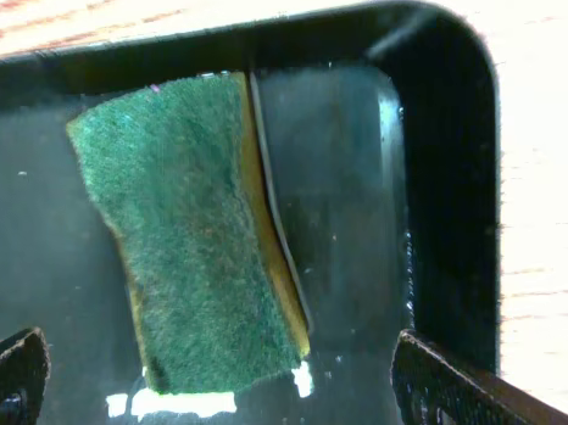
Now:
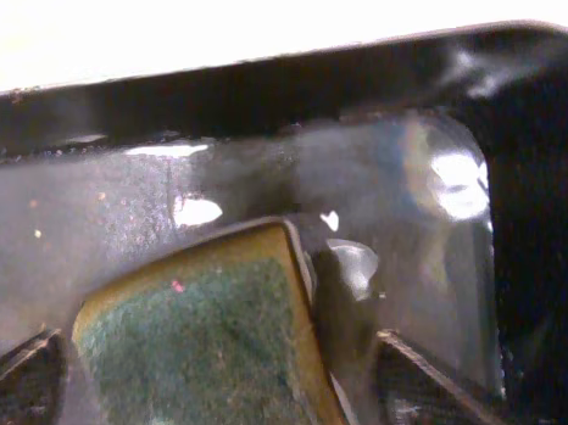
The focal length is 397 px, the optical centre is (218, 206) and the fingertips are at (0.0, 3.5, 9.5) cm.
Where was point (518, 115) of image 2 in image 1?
[417, 64]
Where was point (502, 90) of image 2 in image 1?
[405, 45]
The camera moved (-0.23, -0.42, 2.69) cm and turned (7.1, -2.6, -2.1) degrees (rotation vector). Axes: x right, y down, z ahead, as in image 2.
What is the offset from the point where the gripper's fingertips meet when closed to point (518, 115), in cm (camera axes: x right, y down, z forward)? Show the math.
In image 1: (417, 64)
Lens distortion: small
With the camera's turn undone = (417, 64) rotated by (-7.1, 2.6, 2.1) degrees = (437, 122)
Shift in x = 437 - 518 = -81 px
Pixels from centre = 437 - 218 = 219 px
Depth = (focal length × move right - pixels from centre × move ahead) / shift = (397 × (-0.23) - 219 × 2.69) / (-81) = (-91.31 - 589.11) / (-81) = -680.42 / (-81) = 8.4 cm
Right of the camera = (x - centre x) × depth / focal length = (518 - 218) × 8.4 / 397 = 6.3 cm
Down from the camera = (y - centre y) × depth / focal length = (115 - 206) × 8.4 / 397 = -1.9 cm
Offset = (right, down, depth) - fingertips = (6.3, -1.9, 8.4) - (0.0, 3.5, 9.5) = (6.3, -5.4, -1.1) cm
Is that point where the fingertips would close? no
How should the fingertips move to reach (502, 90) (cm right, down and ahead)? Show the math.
In image 1: (405, 45)
Lens distortion: small
With the camera's turn undone = (405, 45) rotated by (-7.1, 2.6, 2.1) degrees = (424, 104)
Shift in x = 424 - 502 = -78 px
Pixels from centre = 424 - 218 = 206 px
Depth = (focal length × move right - pixels from centre × move ahead) / shift = (397 × (-0.23) - 206 × 2.69) / (-78) = (-91.31 - 554.14) / (-78) = -645.45 / (-78) = 8.3 cm
Right of the camera = (x - centre x) × depth / focal length = (502 - 218) × 8.3 / 397 = 5.9 cm
Down from the camera = (y - centre y) × depth / focal length = (90 - 206) × 8.3 / 397 = -2.4 cm
Offset = (right, down, depth) - fingertips = (5.9, -2.4, 8.3) - (0.0, 3.5, 9.5) = (5.9, -5.9, -1.2) cm
Is that point where the fingertips would close? no
